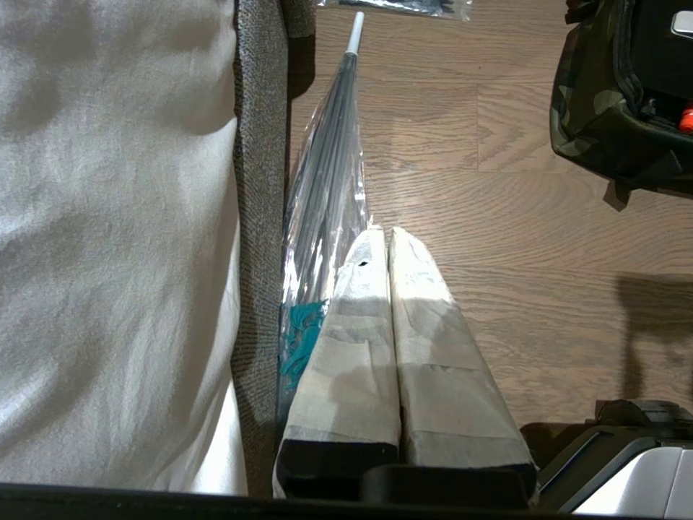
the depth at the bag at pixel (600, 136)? 0.576 m.
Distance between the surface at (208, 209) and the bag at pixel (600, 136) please 0.530 m.
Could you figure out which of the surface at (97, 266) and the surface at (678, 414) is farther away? The surface at (678, 414).
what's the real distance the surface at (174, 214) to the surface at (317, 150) 0.462 m.
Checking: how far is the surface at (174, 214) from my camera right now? 0.195 m.
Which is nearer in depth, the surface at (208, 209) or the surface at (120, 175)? The surface at (120, 175).
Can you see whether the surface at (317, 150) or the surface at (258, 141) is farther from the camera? The surface at (317, 150).
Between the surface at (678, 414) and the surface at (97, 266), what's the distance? 0.582 m.
